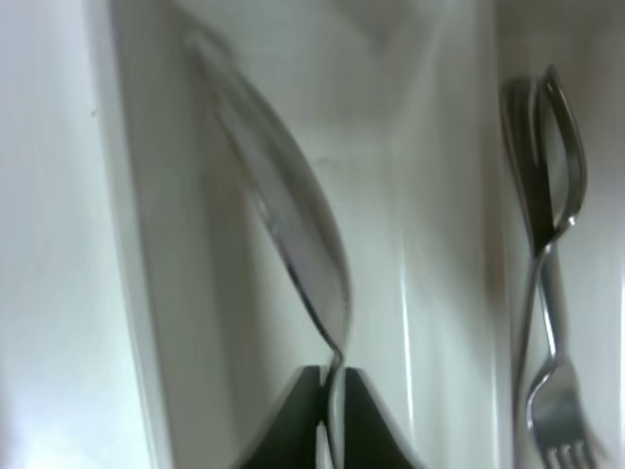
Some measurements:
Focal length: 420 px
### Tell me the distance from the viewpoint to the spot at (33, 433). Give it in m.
Looks like 0.15 m.

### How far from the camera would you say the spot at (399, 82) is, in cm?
The spot at (399, 82) sits about 15 cm away.

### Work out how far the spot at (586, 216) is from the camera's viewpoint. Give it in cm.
Approximately 18 cm.

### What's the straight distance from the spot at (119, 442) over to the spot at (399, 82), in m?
They're about 0.17 m apart.

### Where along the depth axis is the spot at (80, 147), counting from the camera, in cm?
15 cm, roughly.

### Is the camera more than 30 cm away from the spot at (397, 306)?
Nope

